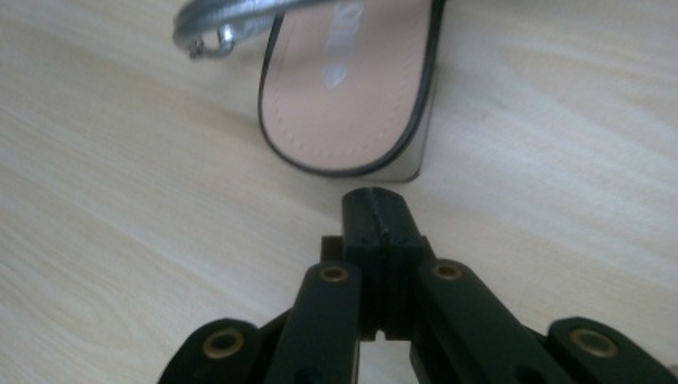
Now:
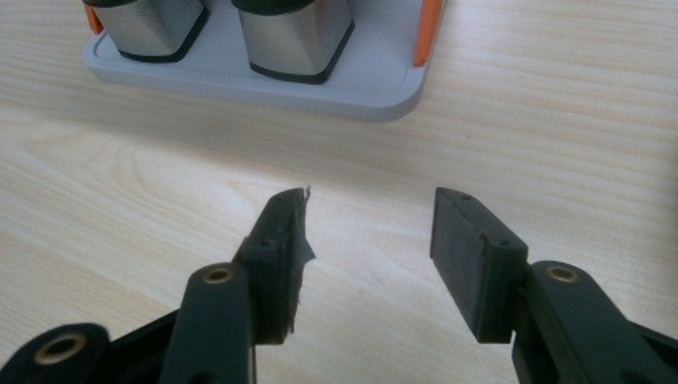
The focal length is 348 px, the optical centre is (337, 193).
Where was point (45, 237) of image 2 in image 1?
[119, 62]
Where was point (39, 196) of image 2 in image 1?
[96, 15]
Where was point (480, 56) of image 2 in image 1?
out of view
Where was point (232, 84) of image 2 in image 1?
out of view
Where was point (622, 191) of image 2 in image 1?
out of view
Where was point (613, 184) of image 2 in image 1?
out of view
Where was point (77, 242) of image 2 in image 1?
[154, 65]
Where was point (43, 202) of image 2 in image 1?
[104, 22]
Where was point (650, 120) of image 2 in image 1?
out of view
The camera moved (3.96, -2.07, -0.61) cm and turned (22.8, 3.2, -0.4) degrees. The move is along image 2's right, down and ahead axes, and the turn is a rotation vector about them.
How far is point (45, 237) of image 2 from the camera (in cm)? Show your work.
Match in image 1: (119, 62)
Lens distortion: small
Corrected for the turn = (119, 62) rotated by (-22.8, -3.2, 0.4) degrees = (107, 203)
Shift in x = 107 - 45 = 62 px
Pixels from centre = 107 - 337 = -230 px
Depth = (focal length * move right - pixels from centre * move ahead) / shift = (348 * 3.96 - (-230) * (-0.61)) / 62 = (1378.08 - 140.3) / 62 = 1237.78 / 62 = 20.0 cm
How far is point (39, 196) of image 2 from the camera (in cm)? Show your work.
Match in image 1: (96, 15)
Lens distortion: small
Corrected for the turn = (96, 15) rotated by (-22.8, -3.2, 0.4) degrees = (96, 162)
Shift in x = 96 - 39 = 57 px
Pixels from centre = 96 - 337 = -241 px
Depth = (focal length * move right - pixels from centre * move ahead) / shift = (348 * 3.96 - (-241) * (-0.61)) / 57 = (1378.08 - 147.01) / 57 = 1231.07 / 57 = 21.6 cm
